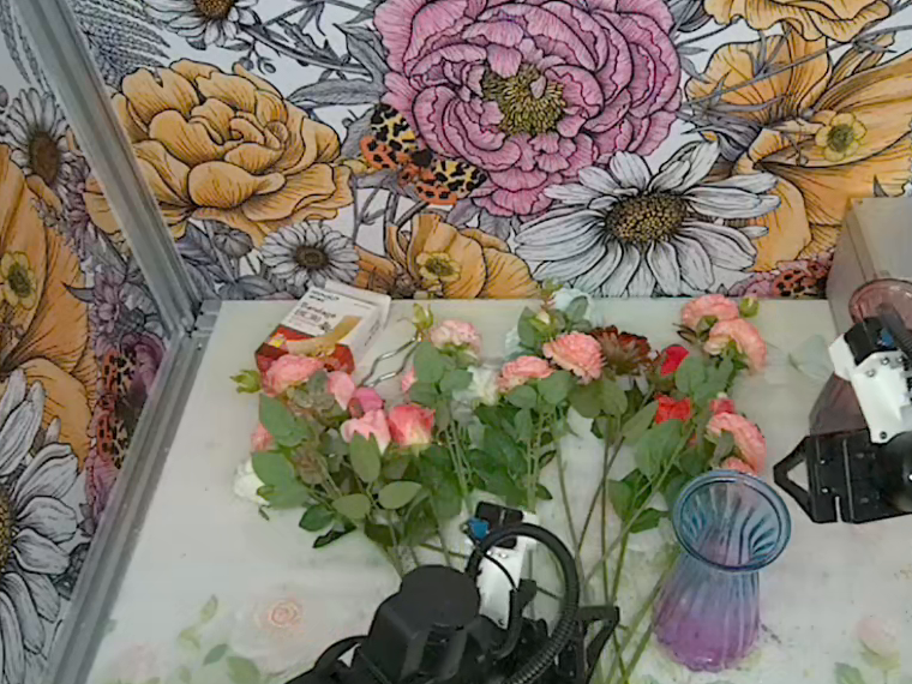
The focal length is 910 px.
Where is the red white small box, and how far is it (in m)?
(334, 322), 1.165 m
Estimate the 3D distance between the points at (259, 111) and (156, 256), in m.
0.269
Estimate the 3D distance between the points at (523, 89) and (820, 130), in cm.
35.1
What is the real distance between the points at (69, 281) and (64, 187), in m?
0.102
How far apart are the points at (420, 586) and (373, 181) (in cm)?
66.3
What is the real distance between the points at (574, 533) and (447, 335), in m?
0.299
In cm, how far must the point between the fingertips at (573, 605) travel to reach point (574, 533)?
19.9
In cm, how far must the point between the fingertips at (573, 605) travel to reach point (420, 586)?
21.2
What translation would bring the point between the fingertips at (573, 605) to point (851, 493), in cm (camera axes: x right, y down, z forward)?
19.9, -11.6, -15.3
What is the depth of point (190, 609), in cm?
96.4
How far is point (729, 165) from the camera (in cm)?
111.5
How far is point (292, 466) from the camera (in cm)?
102.3
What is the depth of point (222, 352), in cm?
119.2
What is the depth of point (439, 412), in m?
1.074
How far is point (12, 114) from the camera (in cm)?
91.0
